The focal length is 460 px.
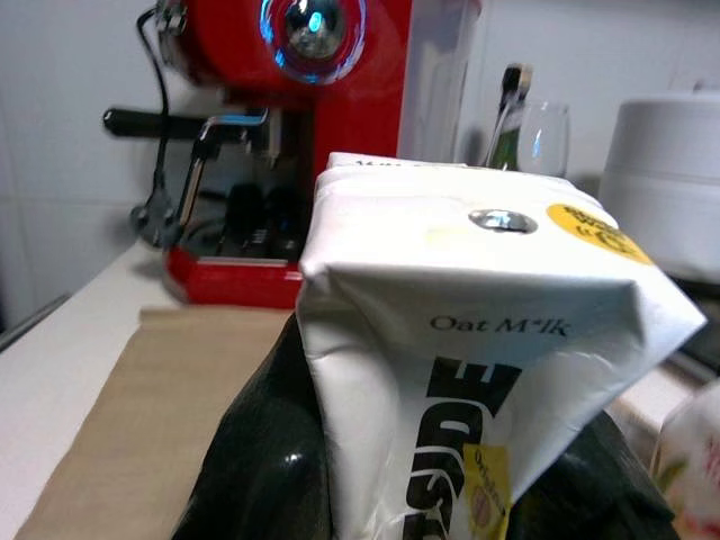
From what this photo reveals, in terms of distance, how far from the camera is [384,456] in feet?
0.210

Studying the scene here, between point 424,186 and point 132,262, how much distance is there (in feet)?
1.572

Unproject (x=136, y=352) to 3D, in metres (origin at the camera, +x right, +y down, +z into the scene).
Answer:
(-0.153, 0.054, 0.307)

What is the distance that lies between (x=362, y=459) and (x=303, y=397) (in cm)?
1.1

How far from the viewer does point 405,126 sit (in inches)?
14.88

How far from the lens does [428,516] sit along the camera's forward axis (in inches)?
2.86

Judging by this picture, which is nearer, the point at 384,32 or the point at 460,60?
the point at 384,32

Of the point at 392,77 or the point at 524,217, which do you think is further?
the point at 392,77

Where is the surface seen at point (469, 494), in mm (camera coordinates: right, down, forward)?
(16, 33, 68)

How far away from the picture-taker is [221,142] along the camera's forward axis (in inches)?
15.12

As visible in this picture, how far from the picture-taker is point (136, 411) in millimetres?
250

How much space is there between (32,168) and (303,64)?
373mm

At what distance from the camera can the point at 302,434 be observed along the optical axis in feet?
0.187

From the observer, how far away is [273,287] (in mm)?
387

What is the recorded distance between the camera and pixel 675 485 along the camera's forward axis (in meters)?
0.168

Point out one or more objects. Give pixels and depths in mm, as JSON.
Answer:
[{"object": "white oat milk carton", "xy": [471, 338], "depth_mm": 56}]

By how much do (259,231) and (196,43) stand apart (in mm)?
189

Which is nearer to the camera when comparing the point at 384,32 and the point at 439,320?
the point at 439,320
